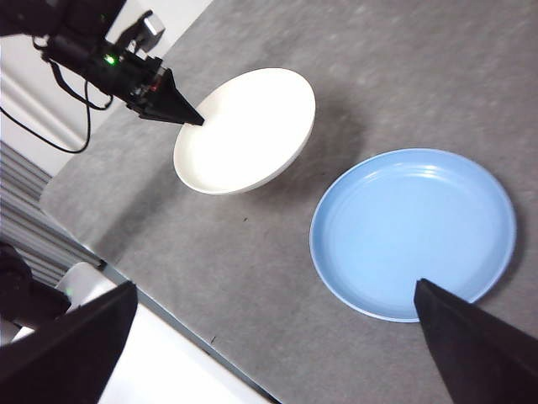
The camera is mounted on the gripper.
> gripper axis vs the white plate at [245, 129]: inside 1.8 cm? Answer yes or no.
no
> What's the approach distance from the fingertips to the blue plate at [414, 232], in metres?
Around 0.259 m to go.
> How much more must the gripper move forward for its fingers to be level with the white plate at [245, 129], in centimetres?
That'd be 39.8 cm.
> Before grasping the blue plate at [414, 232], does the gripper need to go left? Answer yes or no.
no
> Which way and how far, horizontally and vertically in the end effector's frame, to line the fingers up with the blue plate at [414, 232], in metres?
The gripper should go 0.146 m to the right and 0.105 m down.
